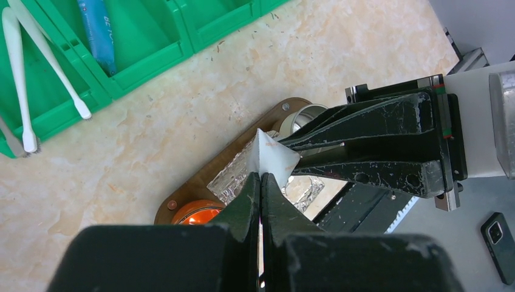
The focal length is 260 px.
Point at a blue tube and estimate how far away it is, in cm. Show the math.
Location: (95, 17)
Edge pixels: (88, 39), (111, 33)
Size in pixels = sqrt((111 - 88)^2 + (39 - 33)^2) = 24 px
Actual size ≈ 2.9 cm
Distance from the camera = focal length * actual size / size in pixels = 260 * 2.9 / 24 = 31.4 cm
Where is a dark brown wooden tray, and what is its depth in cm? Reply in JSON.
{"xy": [192, 191], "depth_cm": 35.3}
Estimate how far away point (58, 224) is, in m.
0.320
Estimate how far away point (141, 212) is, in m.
0.354
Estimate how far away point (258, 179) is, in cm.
13.1
